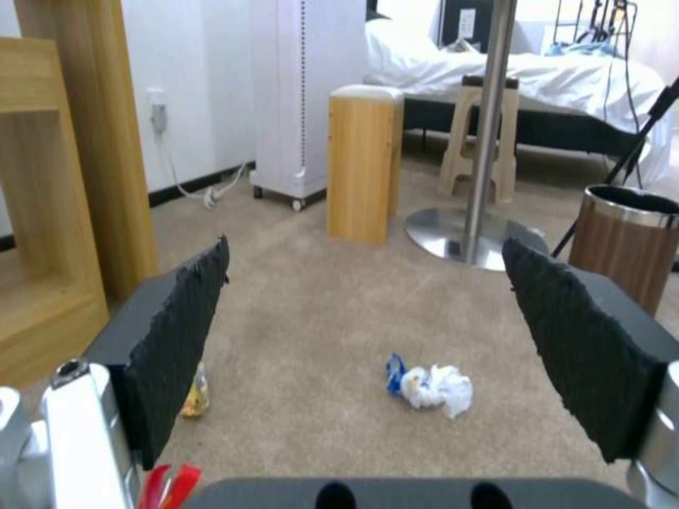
camera-nearest of the point at <185, 349> and the point at <364, 226>:
The point at <185, 349>
depth to the point at <342, 466>:
60 cm
the point at <89, 117> depth (from camera):
81 cm
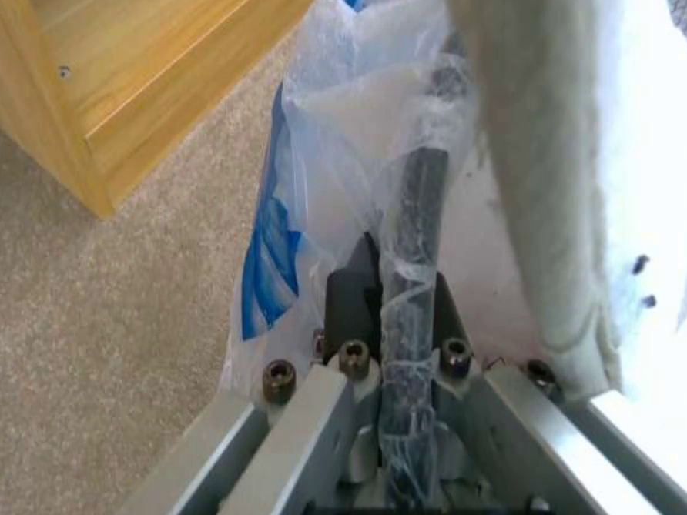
camera-nearest of the point at <244, 165> and the point at <139, 403>:
The point at <139, 403>
depth to the point at <3, 236>:
41 cm
the point at <156, 429> depth (from camera):
37 cm
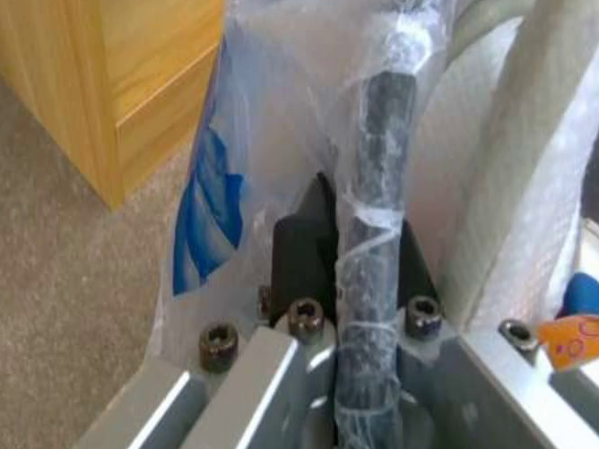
depth to the point at <137, 229>:
46 cm
the point at <23, 322> depth (from camera):
40 cm
